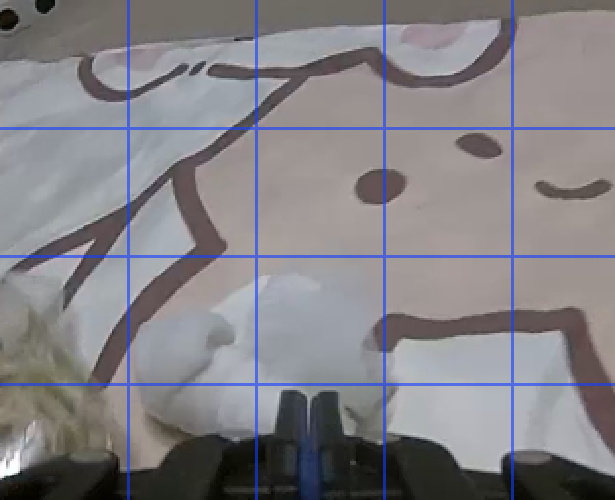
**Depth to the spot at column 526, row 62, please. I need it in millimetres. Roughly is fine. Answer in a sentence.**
The spot at column 526, row 62 lies at roughly 366 millimeters from the camera.

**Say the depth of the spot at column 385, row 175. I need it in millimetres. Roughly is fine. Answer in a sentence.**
From the look of it, the spot at column 385, row 175 is 316 millimeters from the camera.

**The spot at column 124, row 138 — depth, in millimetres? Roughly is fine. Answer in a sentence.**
The camera is separated from the spot at column 124, row 138 by 388 millimeters.

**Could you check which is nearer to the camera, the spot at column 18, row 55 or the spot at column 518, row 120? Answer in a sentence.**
Of the spot at column 18, row 55 and the spot at column 518, row 120, the lower depth value goes to the spot at column 518, row 120.

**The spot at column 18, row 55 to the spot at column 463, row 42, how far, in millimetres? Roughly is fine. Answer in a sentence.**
A straight line from the spot at column 18, row 55 to the spot at column 463, row 42 would be 429 millimeters long.

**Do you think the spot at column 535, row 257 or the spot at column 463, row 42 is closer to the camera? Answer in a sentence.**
Of the spot at column 535, row 257 and the spot at column 463, row 42, the camera is closer to the spot at column 535, row 257.

